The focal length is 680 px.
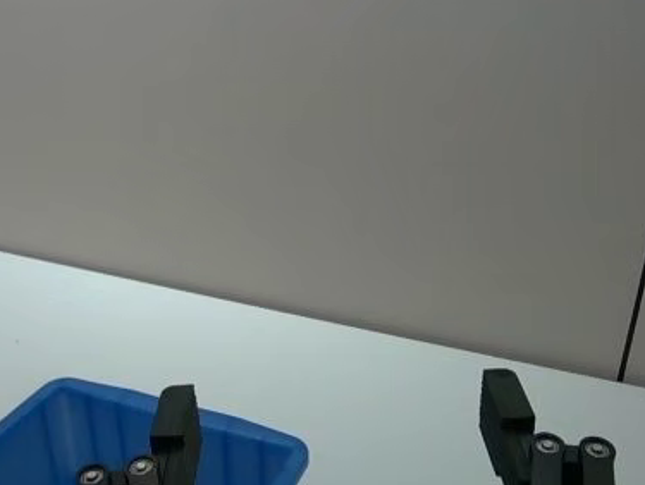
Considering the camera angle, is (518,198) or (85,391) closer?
(85,391)

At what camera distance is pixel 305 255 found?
2.101 feet

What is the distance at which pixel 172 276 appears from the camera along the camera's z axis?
2.306 feet

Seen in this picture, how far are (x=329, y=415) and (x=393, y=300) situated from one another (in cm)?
14.3

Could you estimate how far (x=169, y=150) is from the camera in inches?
25.41

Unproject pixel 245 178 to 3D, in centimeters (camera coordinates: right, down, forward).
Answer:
(-7.2, -6.0, 62.9)

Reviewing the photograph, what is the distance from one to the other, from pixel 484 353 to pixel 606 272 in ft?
0.430

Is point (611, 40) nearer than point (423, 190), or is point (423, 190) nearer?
point (611, 40)

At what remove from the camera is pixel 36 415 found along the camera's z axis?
1.364 feet

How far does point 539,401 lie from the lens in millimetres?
544

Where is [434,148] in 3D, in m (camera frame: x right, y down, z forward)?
(0.092, -0.078, 0.558)

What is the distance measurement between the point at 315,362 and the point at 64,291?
27.6 centimetres

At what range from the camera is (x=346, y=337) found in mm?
624

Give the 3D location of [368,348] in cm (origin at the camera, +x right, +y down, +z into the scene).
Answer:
(4.1, 9.4, 60.7)

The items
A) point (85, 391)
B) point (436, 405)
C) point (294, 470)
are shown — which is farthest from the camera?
point (436, 405)

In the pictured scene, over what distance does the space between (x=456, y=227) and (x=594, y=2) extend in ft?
0.671

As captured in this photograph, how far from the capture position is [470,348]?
61.9 cm

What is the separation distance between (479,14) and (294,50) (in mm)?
154

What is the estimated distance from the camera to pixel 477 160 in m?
0.550

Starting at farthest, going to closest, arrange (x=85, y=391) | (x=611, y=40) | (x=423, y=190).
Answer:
1. (x=423, y=190)
2. (x=611, y=40)
3. (x=85, y=391)

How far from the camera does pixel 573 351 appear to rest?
0.587 meters

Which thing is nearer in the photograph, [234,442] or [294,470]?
[294,470]

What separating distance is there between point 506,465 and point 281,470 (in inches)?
10.04
